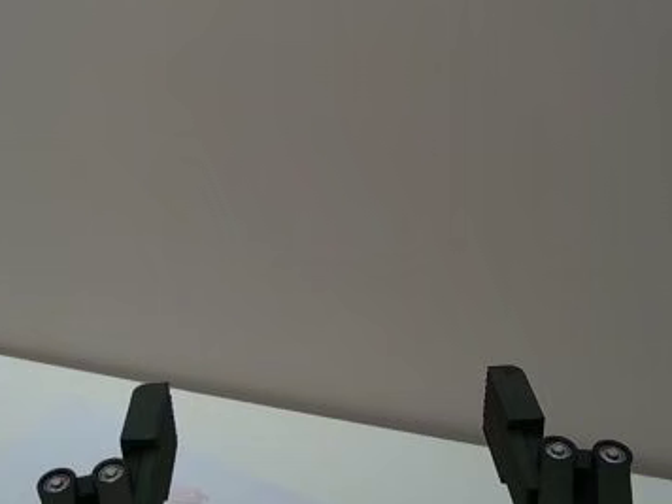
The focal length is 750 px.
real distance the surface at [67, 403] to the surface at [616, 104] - 35.9 centimeters.
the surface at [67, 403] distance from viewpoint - 46.3 centimeters.
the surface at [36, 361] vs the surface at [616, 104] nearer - The surface at [616, 104].
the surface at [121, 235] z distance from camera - 44.8 centimeters.
